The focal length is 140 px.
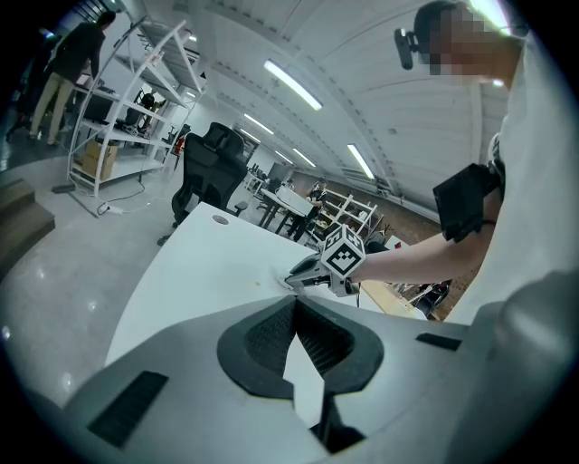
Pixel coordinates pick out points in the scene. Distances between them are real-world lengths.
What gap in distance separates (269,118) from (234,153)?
4.76 meters

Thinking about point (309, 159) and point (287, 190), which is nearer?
point (287, 190)

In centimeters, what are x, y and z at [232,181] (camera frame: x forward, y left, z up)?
(82.5, 39.1, 31.1)

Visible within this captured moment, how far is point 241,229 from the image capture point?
46.3 cm

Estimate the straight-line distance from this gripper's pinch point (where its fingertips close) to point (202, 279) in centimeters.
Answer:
19.1

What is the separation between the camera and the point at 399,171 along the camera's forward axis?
272.4 centimetres

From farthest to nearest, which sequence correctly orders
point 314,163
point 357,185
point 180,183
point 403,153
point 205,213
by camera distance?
point 314,163 → point 357,185 → point 180,183 → point 403,153 → point 205,213

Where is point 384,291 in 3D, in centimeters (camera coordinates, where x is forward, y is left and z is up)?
(92.9, -74.2, -50.2)

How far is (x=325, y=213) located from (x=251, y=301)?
4792 mm

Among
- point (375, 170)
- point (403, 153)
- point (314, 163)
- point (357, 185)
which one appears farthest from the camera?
point (314, 163)

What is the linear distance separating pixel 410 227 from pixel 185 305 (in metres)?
4.51

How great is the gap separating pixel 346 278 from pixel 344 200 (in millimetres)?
4832

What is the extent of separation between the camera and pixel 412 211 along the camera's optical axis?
320.9cm

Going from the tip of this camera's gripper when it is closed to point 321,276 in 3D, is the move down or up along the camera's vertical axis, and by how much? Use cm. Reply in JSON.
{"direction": "down", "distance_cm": 5.3}

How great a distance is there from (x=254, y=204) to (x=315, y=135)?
9.742 ft

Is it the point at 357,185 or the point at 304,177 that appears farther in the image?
the point at 304,177

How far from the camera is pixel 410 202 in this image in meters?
3.00

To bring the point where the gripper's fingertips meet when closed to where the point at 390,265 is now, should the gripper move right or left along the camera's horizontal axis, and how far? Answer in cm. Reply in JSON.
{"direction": "right", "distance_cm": 20.1}

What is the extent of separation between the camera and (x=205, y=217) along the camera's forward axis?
0.38 metres

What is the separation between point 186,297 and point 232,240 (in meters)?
0.23

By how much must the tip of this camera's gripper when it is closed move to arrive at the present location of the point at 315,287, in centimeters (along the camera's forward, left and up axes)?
(29.8, -6.2, -13.0)

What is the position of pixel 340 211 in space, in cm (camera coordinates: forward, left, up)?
(435.6, -157.0, 58.4)

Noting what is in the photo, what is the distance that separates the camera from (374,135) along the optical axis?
224.4 cm

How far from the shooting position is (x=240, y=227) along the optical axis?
47.7 cm

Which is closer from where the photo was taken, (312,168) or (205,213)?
(205,213)

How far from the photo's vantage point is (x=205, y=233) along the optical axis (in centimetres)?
32.0

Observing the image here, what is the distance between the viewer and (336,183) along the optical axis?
586.8 centimetres
